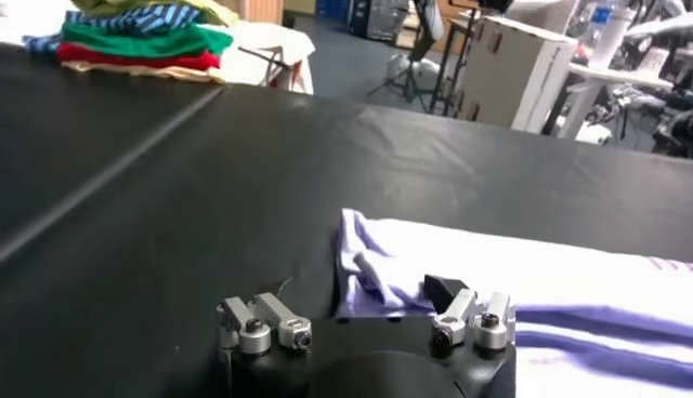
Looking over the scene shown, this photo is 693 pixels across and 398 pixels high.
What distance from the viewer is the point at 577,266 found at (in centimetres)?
27.1

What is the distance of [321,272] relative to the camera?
25.9cm

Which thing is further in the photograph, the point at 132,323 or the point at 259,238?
the point at 259,238

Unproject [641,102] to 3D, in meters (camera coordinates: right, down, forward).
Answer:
(1.664, -0.556, 1.995)

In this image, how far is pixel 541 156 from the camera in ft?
1.604

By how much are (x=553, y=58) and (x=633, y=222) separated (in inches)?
40.93

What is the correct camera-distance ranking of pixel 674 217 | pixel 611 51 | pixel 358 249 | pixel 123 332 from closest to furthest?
pixel 123 332 → pixel 358 249 → pixel 674 217 → pixel 611 51

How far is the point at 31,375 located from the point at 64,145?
0.262 m

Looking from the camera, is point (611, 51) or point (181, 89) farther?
point (611, 51)

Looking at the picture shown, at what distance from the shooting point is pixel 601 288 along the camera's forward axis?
0.248m

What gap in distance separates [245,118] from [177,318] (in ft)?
1.013

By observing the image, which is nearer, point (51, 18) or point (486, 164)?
point (486, 164)

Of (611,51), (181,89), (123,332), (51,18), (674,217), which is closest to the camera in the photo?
(123,332)

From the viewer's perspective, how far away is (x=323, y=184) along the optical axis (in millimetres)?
358

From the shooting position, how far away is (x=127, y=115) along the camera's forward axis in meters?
0.428

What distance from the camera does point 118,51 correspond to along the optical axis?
53.1cm

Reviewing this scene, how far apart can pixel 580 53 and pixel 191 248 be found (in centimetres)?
162.1

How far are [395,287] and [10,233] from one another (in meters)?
0.277

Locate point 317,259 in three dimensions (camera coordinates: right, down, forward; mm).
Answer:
(-23, 45, 271)

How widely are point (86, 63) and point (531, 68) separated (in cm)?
127.7

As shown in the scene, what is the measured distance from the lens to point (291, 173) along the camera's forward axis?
0.368 m

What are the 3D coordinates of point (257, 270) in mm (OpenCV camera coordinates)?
(-64, 50, 253)

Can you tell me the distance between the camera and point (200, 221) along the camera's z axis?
0.289 metres
